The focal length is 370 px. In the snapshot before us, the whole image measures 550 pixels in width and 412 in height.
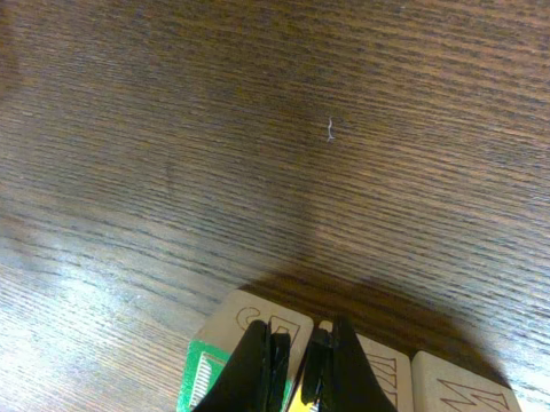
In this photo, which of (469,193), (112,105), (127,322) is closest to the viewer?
(469,193)

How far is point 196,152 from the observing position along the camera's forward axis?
122 millimetres

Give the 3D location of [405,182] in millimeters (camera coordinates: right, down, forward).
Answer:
(37, -7, 105)

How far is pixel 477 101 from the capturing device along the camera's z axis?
95mm

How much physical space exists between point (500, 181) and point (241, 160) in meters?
0.074

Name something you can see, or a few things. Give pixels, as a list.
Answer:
- green cube (212, 372)

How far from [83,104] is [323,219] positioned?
0.093 m

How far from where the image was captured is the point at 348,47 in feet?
0.329

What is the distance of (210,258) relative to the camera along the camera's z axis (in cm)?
13.0

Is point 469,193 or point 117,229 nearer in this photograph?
point 469,193

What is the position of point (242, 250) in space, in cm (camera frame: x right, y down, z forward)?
(-1.1, 1.5, 12.6)

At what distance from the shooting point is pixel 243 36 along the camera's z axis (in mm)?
108

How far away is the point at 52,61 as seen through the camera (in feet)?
0.423

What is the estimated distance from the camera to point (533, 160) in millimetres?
95

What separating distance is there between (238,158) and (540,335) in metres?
0.102

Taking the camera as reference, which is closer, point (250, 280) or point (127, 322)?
point (250, 280)

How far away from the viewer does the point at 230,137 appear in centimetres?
11.7

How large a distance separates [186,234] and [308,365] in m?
0.062
